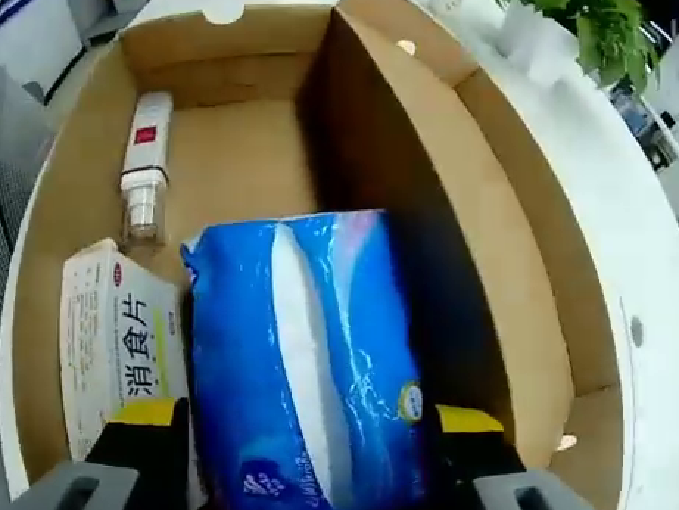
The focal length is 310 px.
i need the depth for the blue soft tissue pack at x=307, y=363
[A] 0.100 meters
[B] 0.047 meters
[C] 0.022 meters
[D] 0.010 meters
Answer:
A
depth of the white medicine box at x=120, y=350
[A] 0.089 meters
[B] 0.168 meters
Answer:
A
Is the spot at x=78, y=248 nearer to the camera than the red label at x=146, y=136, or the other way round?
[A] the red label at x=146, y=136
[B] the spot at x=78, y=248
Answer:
B
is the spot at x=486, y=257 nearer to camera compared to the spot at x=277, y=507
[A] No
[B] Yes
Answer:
A
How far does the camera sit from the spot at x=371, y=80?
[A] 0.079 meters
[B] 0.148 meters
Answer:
B
